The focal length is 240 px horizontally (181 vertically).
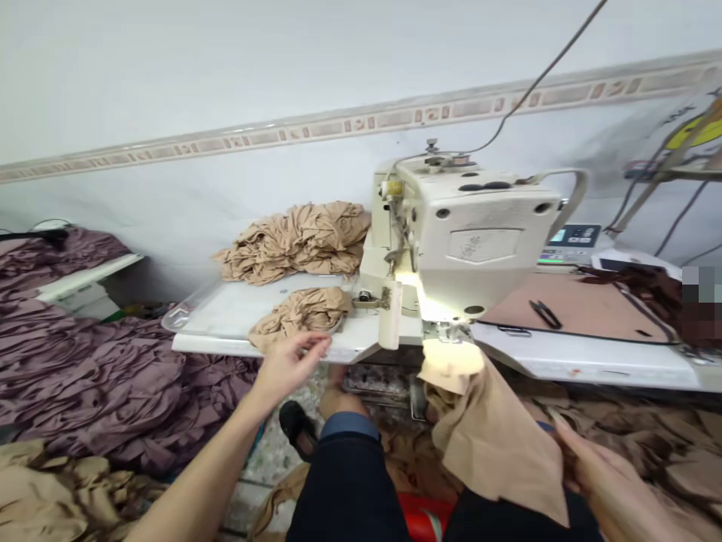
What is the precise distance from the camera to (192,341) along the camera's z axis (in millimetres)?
531

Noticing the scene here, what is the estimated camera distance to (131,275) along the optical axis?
4.141ft

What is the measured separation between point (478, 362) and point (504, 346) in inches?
8.32

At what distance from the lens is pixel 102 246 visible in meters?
0.969

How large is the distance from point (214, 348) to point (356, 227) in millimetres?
558

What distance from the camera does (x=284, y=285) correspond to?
0.691 meters

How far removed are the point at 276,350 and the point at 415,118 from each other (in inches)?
32.40

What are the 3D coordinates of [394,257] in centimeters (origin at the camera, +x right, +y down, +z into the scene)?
(3.4, -1.9, 25.2)

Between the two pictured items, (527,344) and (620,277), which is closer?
(527,344)

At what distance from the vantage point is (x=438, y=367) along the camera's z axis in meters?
0.294

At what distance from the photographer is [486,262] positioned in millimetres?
195

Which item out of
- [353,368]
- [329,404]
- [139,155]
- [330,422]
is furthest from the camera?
[353,368]

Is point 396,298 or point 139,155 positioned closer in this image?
point 396,298

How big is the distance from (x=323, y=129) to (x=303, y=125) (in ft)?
0.195

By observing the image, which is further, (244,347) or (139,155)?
(139,155)

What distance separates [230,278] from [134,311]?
1185 millimetres

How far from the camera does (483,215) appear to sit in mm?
169

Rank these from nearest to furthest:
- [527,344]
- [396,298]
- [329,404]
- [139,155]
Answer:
[396,298] → [527,344] → [329,404] → [139,155]

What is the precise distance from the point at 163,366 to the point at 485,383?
1.104 metres

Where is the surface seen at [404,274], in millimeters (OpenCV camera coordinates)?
(45, 5, 254)

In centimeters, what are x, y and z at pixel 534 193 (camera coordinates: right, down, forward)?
(11.0, -6.6, 16.2)

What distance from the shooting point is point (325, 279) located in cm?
70.1

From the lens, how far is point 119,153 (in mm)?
746
